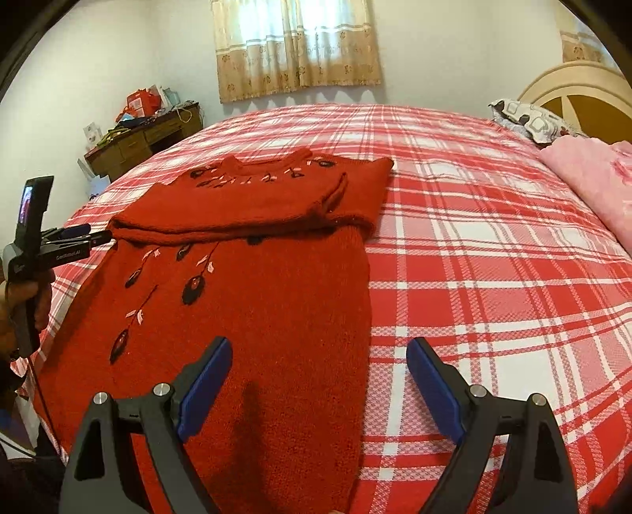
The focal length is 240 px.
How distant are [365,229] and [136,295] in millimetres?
223

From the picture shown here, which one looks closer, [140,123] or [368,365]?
[368,365]

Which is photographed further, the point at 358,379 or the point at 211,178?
the point at 211,178

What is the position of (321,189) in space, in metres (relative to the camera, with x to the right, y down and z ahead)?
(0.004, -0.092, 0.261)

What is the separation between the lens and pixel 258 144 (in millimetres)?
513

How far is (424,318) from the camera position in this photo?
142 millimetres

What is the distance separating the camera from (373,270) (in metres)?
0.182

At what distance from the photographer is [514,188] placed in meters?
0.279

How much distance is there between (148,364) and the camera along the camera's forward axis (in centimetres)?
13.1

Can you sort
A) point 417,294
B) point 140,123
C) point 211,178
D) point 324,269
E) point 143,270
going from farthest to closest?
1. point 140,123
2. point 211,178
3. point 143,270
4. point 324,269
5. point 417,294

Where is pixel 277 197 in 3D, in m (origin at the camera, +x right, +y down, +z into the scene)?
(-0.046, -0.083, 0.258)

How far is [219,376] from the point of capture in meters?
0.089

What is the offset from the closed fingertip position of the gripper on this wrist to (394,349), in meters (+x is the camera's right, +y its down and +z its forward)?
(0.042, 0.008, 0.001)

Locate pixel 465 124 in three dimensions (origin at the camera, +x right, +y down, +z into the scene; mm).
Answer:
(553, -557, 667)

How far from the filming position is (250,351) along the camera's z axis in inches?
5.36

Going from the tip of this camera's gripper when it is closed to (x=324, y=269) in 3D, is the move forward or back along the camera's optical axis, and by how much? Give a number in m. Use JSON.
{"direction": "forward", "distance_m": 0.049}

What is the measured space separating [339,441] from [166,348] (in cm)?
12.9

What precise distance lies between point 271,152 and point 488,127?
2.826 ft

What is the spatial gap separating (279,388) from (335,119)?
2.640ft

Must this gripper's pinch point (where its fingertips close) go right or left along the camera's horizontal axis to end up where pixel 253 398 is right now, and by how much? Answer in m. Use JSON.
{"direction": "left", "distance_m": 0.035}

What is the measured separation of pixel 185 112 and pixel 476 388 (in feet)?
8.867

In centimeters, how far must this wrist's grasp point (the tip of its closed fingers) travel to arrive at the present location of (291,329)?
2.3

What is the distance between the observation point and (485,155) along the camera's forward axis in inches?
15.15

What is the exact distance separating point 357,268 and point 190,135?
260.7 centimetres

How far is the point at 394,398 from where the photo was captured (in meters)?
0.109

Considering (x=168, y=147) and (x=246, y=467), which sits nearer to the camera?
(x=246, y=467)

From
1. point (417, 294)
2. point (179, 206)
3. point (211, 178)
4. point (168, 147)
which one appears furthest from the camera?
point (168, 147)
